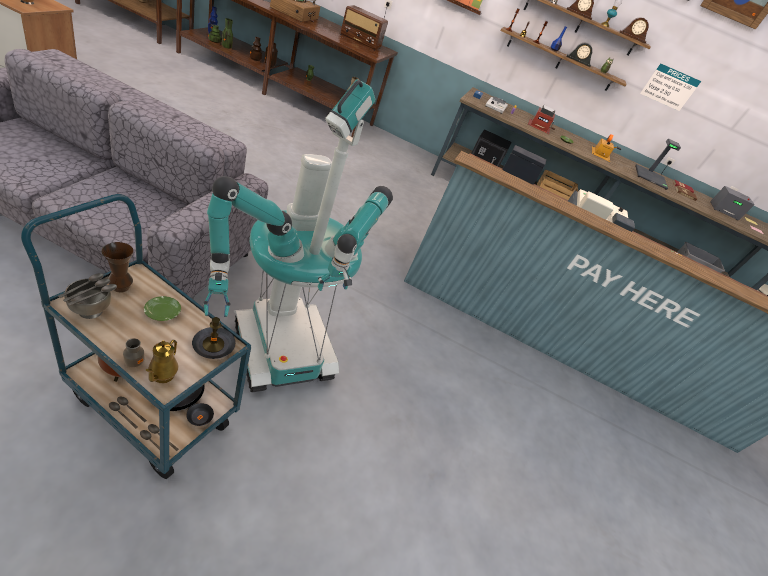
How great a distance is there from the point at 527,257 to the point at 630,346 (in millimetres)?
987

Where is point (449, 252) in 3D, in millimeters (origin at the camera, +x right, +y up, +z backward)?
(482, 261, -3320)

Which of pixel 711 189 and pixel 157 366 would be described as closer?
pixel 157 366

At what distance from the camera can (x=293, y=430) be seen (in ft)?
7.868

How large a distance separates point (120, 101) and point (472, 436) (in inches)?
116.07

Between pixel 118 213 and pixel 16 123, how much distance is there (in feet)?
3.558

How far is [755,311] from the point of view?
2772 millimetres

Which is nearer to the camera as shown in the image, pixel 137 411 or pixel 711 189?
pixel 137 411

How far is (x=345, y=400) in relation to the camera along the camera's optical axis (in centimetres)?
263.4

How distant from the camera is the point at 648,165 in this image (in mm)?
4888

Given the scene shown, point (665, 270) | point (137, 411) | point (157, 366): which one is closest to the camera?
point (157, 366)

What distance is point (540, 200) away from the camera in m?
2.775

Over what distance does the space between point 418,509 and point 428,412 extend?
23.45 inches

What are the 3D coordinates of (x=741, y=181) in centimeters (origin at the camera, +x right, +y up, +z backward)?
(369.4, 110.0, -466.4)

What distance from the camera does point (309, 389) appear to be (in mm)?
2613

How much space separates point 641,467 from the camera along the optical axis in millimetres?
2967

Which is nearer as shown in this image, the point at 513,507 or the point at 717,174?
the point at 513,507

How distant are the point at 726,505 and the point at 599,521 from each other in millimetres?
1088

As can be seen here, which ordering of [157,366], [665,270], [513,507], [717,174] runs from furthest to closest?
[717,174], [665,270], [513,507], [157,366]

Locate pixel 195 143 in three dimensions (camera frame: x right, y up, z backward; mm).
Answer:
(-1074, 823, -2572)

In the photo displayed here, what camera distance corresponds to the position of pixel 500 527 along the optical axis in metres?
2.363

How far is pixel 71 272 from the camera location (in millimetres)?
2690

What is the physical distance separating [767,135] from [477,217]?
3.490 meters
